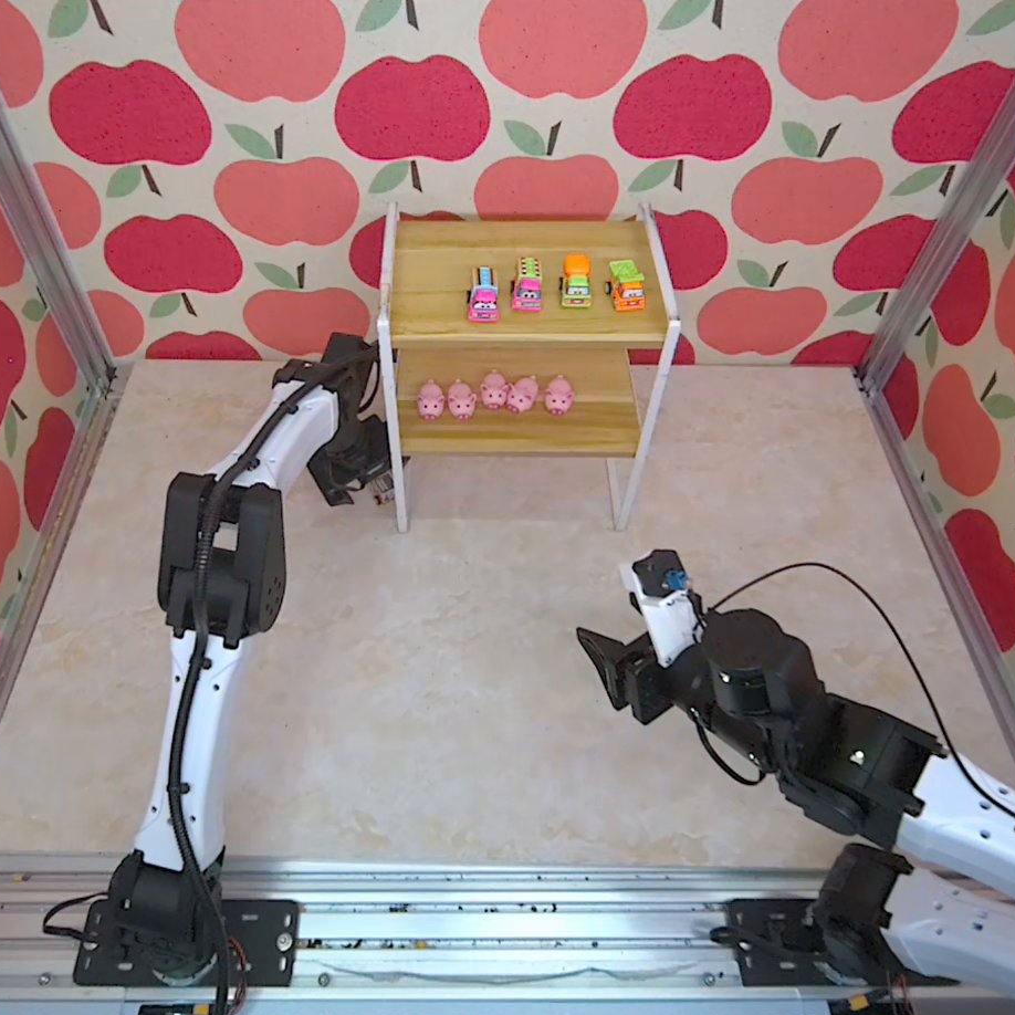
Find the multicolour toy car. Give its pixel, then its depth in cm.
(626, 285), 81.2 cm
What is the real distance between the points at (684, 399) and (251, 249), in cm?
66.1
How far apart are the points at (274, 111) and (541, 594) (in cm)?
66.8
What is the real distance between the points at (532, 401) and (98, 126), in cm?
61.6
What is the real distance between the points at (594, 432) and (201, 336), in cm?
63.0
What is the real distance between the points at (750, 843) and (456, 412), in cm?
54.5
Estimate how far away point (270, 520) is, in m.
0.646
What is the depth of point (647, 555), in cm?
66.5
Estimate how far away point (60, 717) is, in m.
0.901
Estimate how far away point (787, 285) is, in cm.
117.3
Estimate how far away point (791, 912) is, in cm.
76.5
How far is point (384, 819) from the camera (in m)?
0.829
